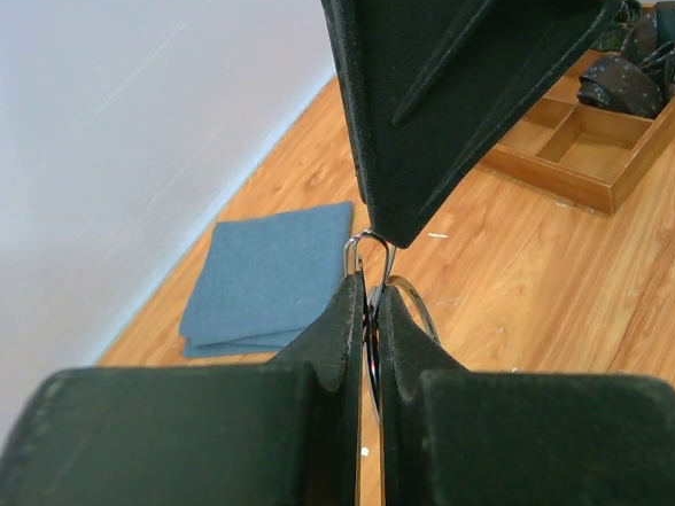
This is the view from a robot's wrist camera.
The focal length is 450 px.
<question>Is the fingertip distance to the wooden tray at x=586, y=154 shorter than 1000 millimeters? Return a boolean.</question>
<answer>true</answer>
